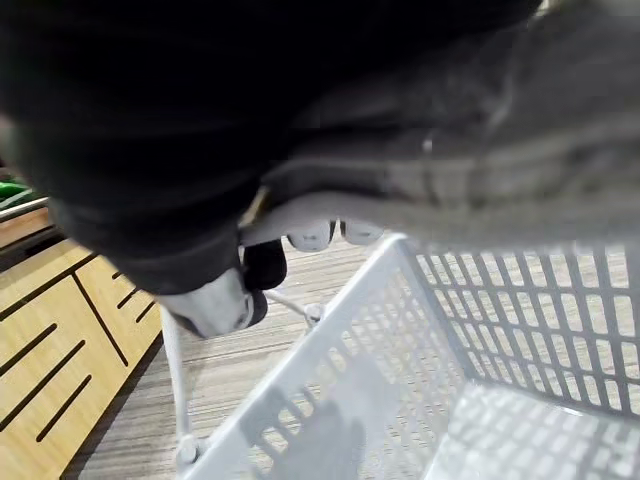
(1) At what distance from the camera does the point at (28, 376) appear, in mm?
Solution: 773 mm
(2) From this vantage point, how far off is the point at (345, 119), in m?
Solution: 0.063 m
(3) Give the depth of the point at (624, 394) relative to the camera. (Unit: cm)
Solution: 23.2 cm
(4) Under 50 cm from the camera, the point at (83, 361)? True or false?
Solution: false
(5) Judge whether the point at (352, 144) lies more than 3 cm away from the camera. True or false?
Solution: true
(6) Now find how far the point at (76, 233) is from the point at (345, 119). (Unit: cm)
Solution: 6.3 cm
